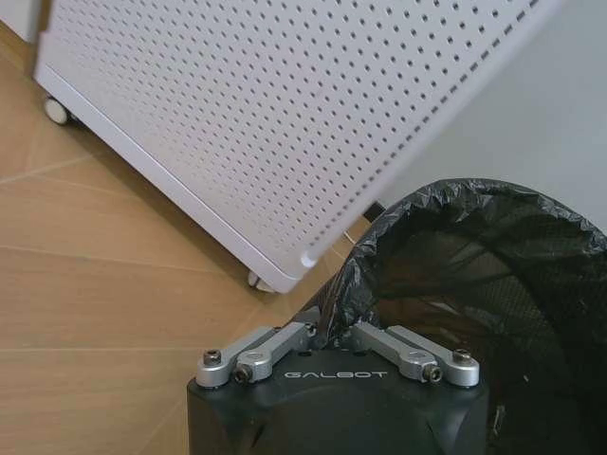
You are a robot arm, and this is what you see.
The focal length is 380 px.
Operator: Tell me the distance from the camera to the spot at column 82, row 74. Use centimetres. No need to be exact.
Robot: 57 cm
Operator: Give me the range from the camera to the spot at column 500, row 135. Use centimetres. No need to be exact.
Robot: 85 cm
Operator: How far does the spot at column 119, row 223 lie from the point of view of this shot? Use centimetres. No need to be exact.
Robot: 59 cm
Operator: Is it the spot at column 156, row 341 or the spot at column 451, row 39 that's farther from the camera?
Robot: The spot at column 156, row 341
Operator: What's the distance to the spot at column 543, row 141 from the camera position? Use centimetres. No need to be exact.
Robot: 83 cm
